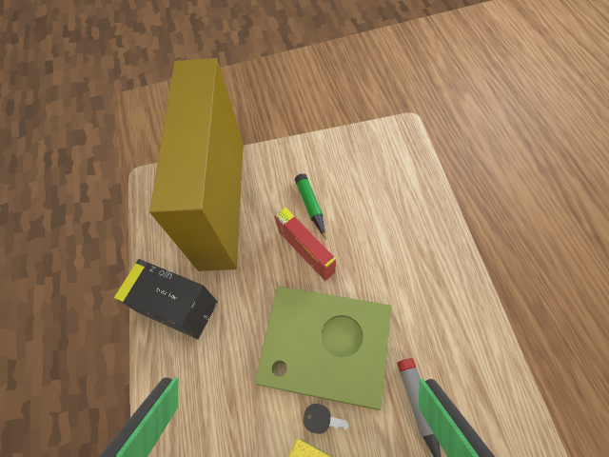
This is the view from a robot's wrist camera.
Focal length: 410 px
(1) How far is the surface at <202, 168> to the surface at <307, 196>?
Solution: 16.2cm
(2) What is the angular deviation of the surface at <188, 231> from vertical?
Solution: 0°
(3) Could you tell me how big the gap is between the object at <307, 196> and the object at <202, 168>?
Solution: 6.9cm
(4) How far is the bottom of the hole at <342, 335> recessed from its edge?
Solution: 0.7cm
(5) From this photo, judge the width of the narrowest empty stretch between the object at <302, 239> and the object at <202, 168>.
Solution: 4.9cm
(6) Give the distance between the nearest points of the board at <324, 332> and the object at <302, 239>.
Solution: 1.9cm
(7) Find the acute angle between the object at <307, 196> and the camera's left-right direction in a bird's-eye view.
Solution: 71°
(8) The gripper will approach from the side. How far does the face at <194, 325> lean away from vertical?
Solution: 0°
